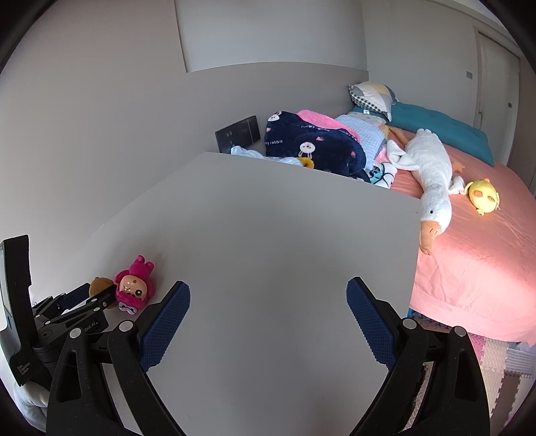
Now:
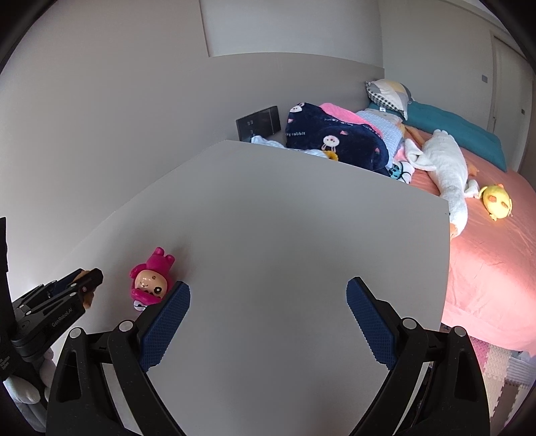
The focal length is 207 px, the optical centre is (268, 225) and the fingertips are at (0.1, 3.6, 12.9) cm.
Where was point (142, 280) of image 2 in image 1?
[126, 284]
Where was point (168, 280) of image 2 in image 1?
[148, 283]
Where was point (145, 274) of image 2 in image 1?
[128, 279]
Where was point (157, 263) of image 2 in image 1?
[138, 269]
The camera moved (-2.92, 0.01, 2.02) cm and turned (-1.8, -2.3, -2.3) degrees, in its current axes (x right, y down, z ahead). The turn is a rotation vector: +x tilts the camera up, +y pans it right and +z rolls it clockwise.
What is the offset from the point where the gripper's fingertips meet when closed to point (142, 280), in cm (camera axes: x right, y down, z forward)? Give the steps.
Match in image 1: (126, 284)
Lens distortion: too large to triangulate
Depth by eye ≈ 15.6 cm
Right of the camera ≈ -11.3 cm
Down from the camera ≈ 5.0 cm
Offset = (right, down, depth) − fingertips = (-11.3, 5.0, 15.6) − (0.1, 3.6, 12.9) = (-11.4, 1.4, 2.7) cm
Would the fingertips close on that exact spot? no
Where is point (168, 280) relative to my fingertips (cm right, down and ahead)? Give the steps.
Match in image 1: (148, 283)
Lens distortion: too large to triangulate
Depth by eye ≈ 18.4 cm
Right of the camera ≈ -10.0 cm
Down from the camera ≈ 5.4 cm
Offset = (right, down, depth) − fingertips = (-10.0, 5.4, 18.4) − (0.1, 3.6, 12.9) = (-10.1, 1.8, 5.5) cm
Would the fingertips close on that exact spot? no
